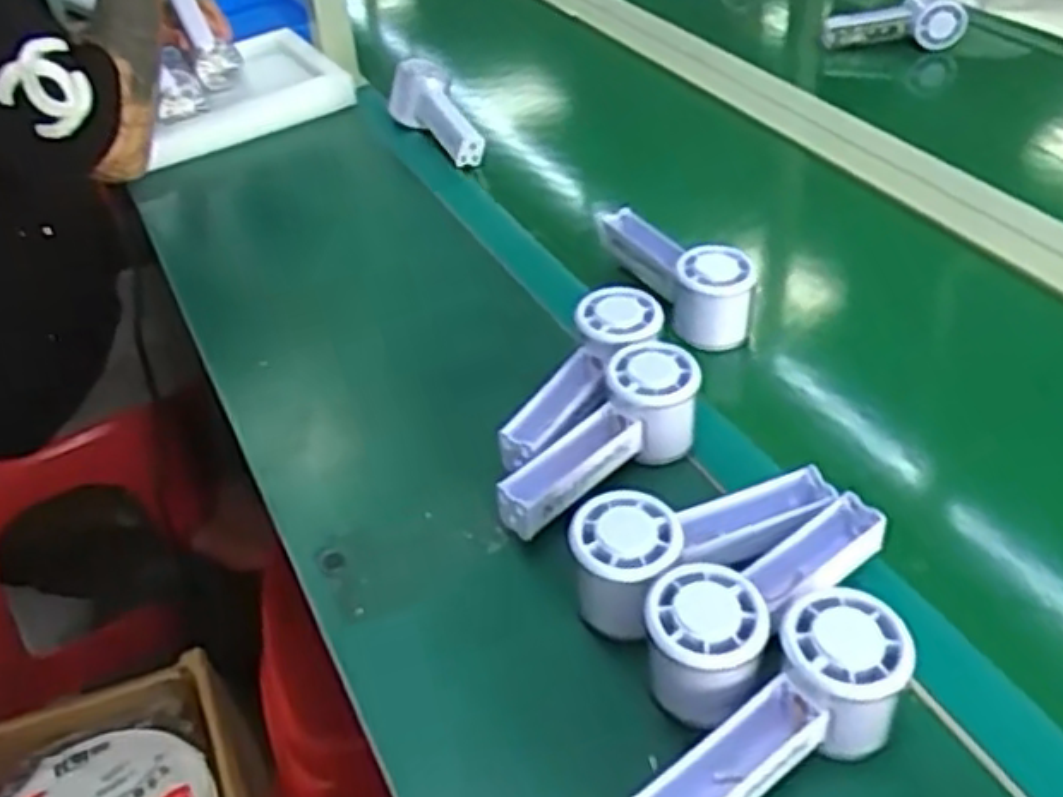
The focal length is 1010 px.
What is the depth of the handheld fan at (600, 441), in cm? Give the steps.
Endpoints: (691, 354), (524, 541)
Physical size ≈ 15.4 cm
Size in the image = √((691 − 524)² + (541 − 354)²) = 251 px
Depth = focal length × physical size / size in the image = 1010 × 15.4 / 251 = 62.0 cm
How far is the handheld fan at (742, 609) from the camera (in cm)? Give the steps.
Endpoints: (852, 493), (661, 706)
Physical size ≈ 14.9 cm
Size in the image = √((852 − 661)² + (706 − 493)²) = 286 px
Depth = focal length × physical size / size in the image = 1010 × 14.9 / 286 = 52.6 cm
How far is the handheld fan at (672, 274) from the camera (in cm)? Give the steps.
Endpoints: (598, 223), (756, 282)
Physical size ≈ 13.3 cm
Size in the image = √((756 − 598)² + (282 − 223)²) = 169 px
Depth = focal length × physical size / size in the image = 1010 × 13.3 / 169 = 79.5 cm
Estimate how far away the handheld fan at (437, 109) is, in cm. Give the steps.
Endpoints: (393, 76), (485, 145)
Physical size ≈ 11.8 cm
Size in the image = √((485 − 393)² + (145 − 76)²) = 115 px
Depth = focal length × physical size / size in the image = 1010 × 11.8 / 115 = 103.6 cm
